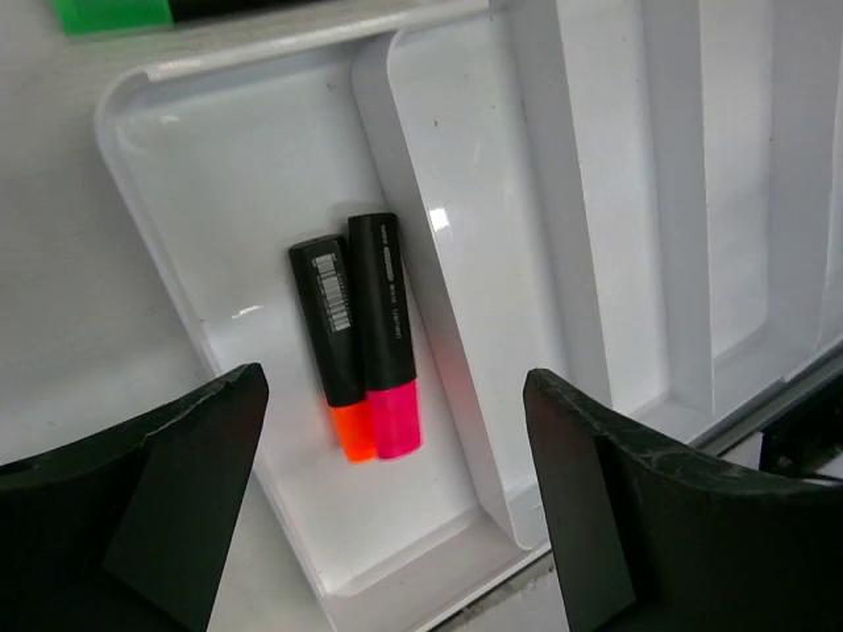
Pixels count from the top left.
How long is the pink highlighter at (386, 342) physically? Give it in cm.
11.1 centimeters
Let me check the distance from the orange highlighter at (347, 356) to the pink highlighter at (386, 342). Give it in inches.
0.7 inches
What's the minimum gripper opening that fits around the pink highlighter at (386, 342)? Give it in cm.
2.3 centimeters
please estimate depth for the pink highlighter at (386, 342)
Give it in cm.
22.5 centimeters
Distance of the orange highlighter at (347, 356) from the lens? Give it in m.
0.225 meters
